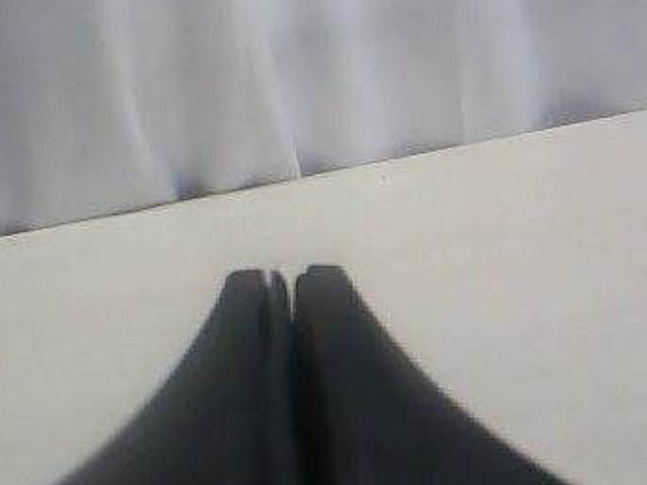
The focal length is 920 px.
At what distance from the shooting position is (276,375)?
0.094 m

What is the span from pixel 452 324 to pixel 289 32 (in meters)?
0.269

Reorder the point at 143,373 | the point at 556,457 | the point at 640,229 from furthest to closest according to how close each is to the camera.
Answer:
the point at 640,229, the point at 143,373, the point at 556,457

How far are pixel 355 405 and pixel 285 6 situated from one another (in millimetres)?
615

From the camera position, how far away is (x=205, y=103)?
684 mm

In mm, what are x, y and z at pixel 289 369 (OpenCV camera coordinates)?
(-4, 14, 104)

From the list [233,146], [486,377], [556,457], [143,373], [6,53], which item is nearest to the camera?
[556,457]

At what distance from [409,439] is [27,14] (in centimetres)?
62.5

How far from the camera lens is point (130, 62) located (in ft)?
2.149

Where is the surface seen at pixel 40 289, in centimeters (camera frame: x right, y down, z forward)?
(-19.4, 3.2, 63.6)

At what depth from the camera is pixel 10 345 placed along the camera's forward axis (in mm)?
580

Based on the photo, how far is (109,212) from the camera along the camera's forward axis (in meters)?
0.718

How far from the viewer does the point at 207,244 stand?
2.155ft

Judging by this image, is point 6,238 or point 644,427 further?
point 6,238

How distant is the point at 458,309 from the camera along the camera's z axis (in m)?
0.542

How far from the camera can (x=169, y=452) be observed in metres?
0.076

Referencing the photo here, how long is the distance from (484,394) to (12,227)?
1.357ft

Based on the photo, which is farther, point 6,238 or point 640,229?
point 6,238

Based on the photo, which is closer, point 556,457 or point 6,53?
point 556,457

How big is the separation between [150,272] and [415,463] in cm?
57.4

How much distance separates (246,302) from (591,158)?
2.041 ft

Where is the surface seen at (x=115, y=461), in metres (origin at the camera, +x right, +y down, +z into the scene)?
(-0.016, 0.017, 0.075)

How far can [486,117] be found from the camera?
735 millimetres
